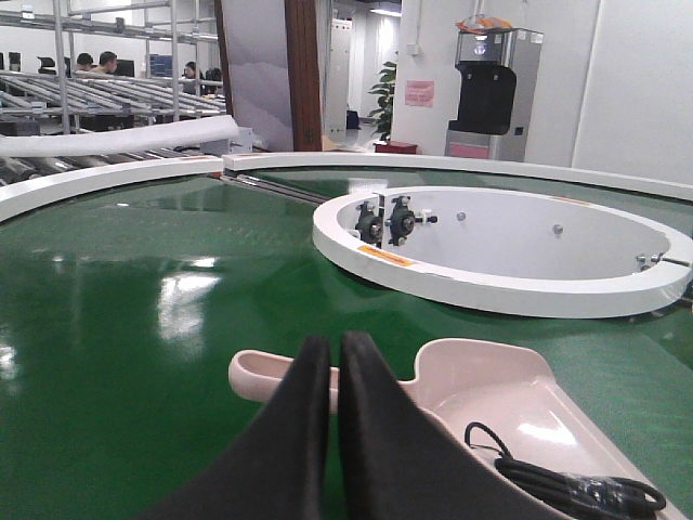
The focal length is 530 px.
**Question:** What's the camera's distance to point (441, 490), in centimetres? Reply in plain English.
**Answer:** The camera is separated from point (441, 490) by 6.8 centimetres.

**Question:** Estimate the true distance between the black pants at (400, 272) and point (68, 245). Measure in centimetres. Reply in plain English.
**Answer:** I can't see the black pants here.

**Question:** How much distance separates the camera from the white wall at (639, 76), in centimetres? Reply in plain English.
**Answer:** From where the picture was taken, the white wall at (639, 76) is about 325.6 centimetres away.

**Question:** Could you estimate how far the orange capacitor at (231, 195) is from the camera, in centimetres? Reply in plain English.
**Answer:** I don't see any orange capacitor in this image.

